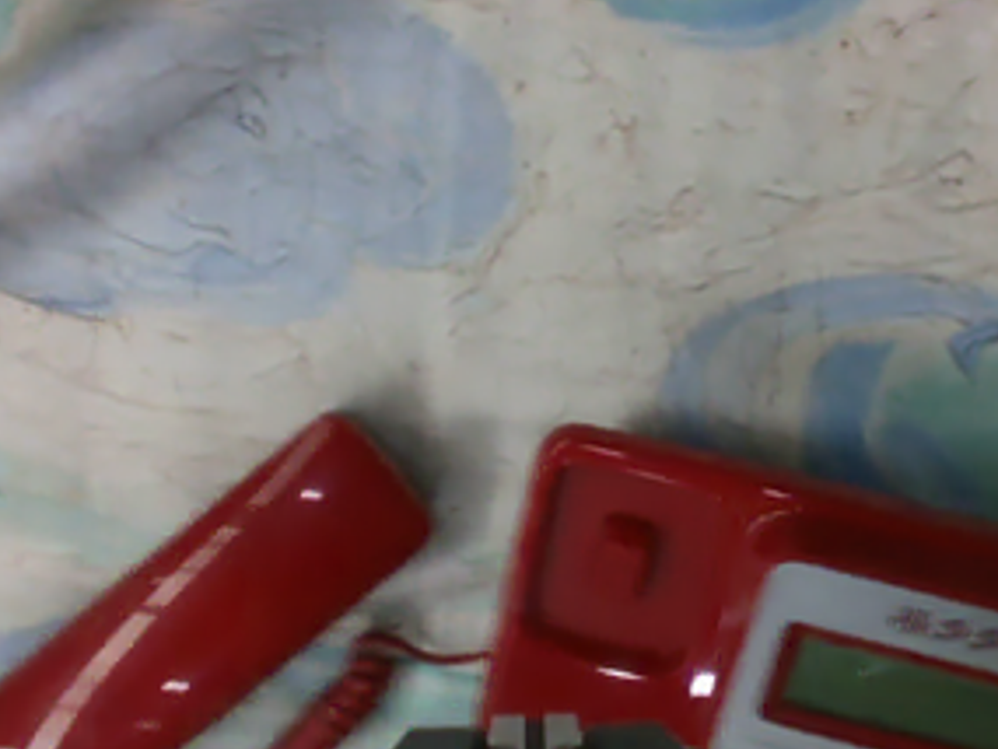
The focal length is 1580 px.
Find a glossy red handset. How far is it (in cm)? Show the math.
Location: (138, 677)
Opposite edges: (96, 604), (201, 731)
Size in pixels = sqrt((201 - 96)**2 + (731 - 604)**2) = 165 px
Actual size ~ 4.5 cm
Distance from the camera = focal length * actual size / size in pixels = 1580 * 4.5 / 165 = 43.1 cm
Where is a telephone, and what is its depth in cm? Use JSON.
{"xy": [884, 645], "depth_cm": 39.1}
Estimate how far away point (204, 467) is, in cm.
45.2
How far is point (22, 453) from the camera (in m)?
0.454
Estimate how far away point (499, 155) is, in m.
0.431
